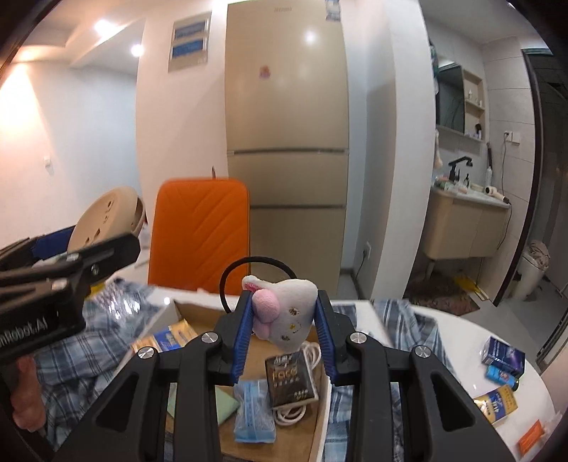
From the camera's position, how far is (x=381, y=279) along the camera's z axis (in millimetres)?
1174

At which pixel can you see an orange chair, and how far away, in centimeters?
(202, 235), 56.0 centimeters

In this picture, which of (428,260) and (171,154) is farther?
(428,260)

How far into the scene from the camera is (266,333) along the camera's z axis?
0.363ft

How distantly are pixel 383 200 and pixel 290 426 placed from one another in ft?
3.644

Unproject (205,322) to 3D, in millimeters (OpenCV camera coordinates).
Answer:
(-118, 124, 297)

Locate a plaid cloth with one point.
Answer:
(78, 362)

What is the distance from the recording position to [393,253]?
1096 millimetres

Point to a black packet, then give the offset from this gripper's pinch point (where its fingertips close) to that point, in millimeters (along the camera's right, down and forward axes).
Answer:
(290,376), offset (6, 107, 68)

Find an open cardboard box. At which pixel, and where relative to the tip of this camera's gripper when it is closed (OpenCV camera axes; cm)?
(197, 310), offset (-12.8, 6.7, 16.4)

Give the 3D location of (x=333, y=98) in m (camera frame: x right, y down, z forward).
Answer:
(0.200, -0.573, 0.735)

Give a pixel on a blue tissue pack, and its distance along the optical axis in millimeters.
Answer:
(253, 412), 164 millimeters

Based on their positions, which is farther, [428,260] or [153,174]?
[428,260]

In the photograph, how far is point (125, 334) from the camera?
0.262m

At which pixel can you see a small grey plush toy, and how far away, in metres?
(287, 313), 0.109 metres

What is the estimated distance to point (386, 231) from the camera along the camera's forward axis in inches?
41.08

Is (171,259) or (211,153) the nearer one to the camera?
(171,259)

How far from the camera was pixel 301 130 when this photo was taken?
2.631 ft

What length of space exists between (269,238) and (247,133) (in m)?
0.484

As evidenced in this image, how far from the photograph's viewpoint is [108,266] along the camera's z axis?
87mm

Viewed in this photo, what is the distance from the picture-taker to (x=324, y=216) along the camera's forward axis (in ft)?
3.126

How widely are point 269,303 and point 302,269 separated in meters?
0.979

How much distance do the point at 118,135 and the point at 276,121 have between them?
2.832 m
